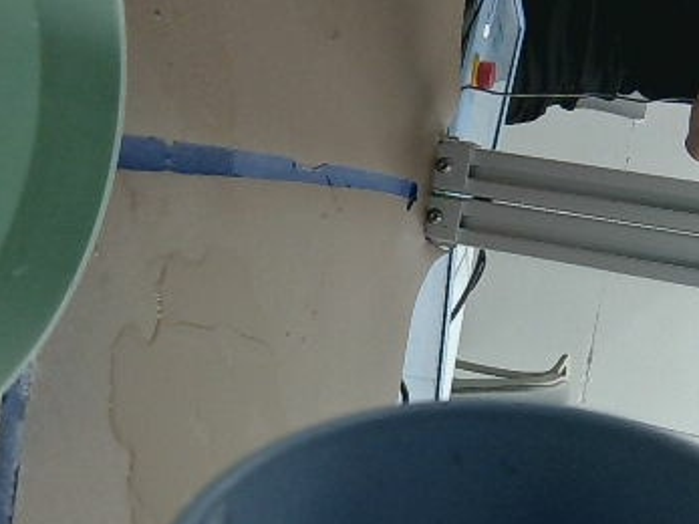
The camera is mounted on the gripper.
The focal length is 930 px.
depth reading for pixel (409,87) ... 52.9 cm
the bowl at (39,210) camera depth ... 18.9 cm
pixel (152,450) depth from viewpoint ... 32.3 cm
